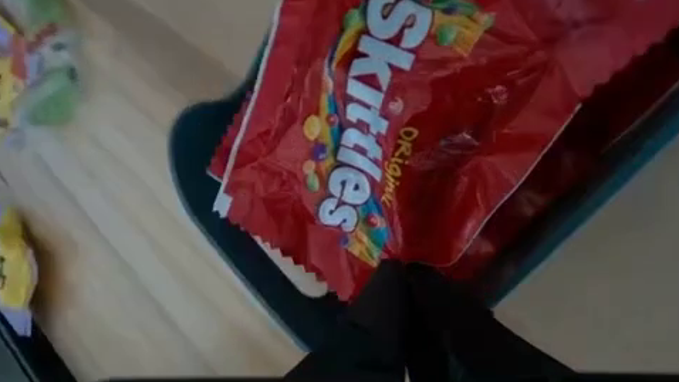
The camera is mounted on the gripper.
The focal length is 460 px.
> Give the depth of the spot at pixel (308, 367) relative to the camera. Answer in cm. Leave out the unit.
6.0
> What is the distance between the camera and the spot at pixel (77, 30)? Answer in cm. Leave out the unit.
26.4
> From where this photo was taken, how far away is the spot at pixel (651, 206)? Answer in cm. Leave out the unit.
12.3
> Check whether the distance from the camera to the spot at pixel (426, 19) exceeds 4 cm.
Yep.
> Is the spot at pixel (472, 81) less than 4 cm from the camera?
Nope.
